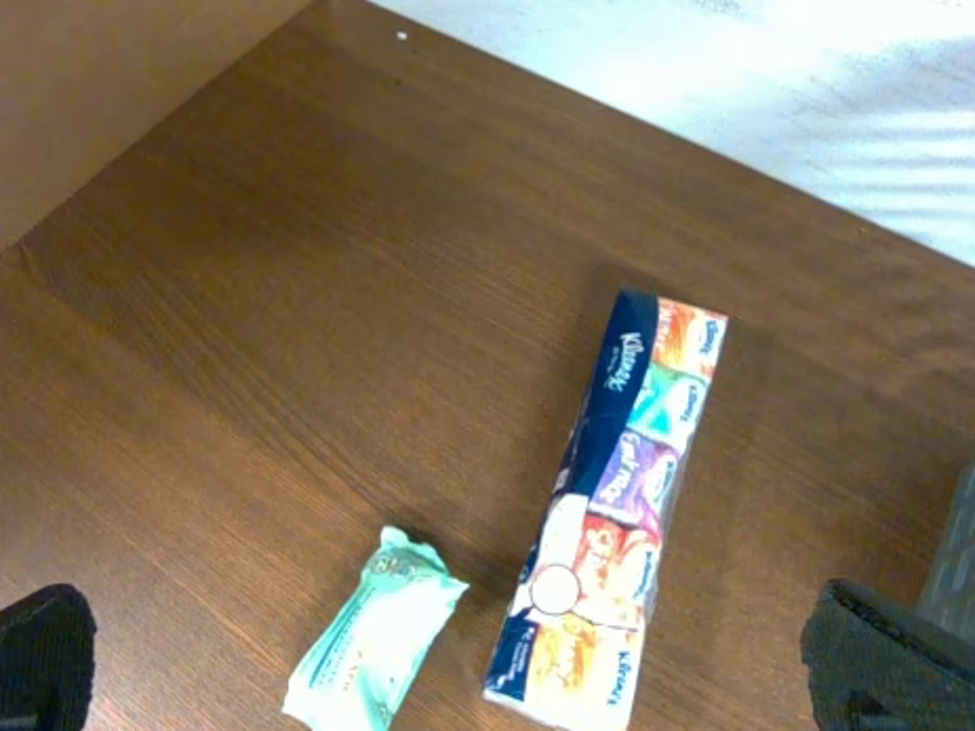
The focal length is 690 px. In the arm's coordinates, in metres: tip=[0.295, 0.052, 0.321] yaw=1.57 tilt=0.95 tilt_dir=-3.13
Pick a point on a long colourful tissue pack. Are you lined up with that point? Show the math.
Long colourful tissue pack: at (565, 666)
Where the gripper would land if lowered vertically: (477, 719)
Error right in the picture ≈ 0.045 m
Error up in the picture ≈ 0.023 m
Picture right, in the arm's axes = (cos(yaw), sin(yaw)) = (cos(1.57), sin(1.57)) = (0.001, 1.000)
Picture up, in the arm's axes = (-sin(yaw), cos(yaw)) = (-1.000, 0.001)
Move = error right × picture right + error up × picture up = 0.045 × (0.001, 1.000) + 0.023 × (-1.000, 0.001) = (-0.023, 0.045) m
New position = tip + move = (0.295, 0.052) + (-0.023, 0.045) = (0.272, 0.097) m
Length of the move = √((-0.023)² + 0.045²) = 0.051 m
Lined up (within 0.02 m)? 0.051 ≥ 0.02, so no
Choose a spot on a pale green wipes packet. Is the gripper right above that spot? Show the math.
Pale green wipes packet: at (354, 673)
Where the gripper would land if lowered vertically: (477, 719)
Error right in the picture ≈ -0.067 m
Error up in the picture ≈ 0.021 m
Picture right, in the arm's axes = (cos(yaw), sin(yaw)) = (cos(1.57), sin(1.57)) = (0.001, 1.000)
Picture up, in the arm's axes = (-sin(yaw), cos(yaw)) = (-1.000, 0.001)
Move = error right × picture right + error up × picture up = -0.067 × (0.001, 1.000) + 0.021 × (-1.000, 0.001) = (-0.021, -0.067) m
New position = tip + move = (0.295, 0.052) + (-0.021, -0.067) = (0.274, -0.015) m
Length of the move = √((-0.021)² + (-0.067)²) = 0.070 m
Lined up (within 0.02 m)? 0.070 ≥ 0.02, so no
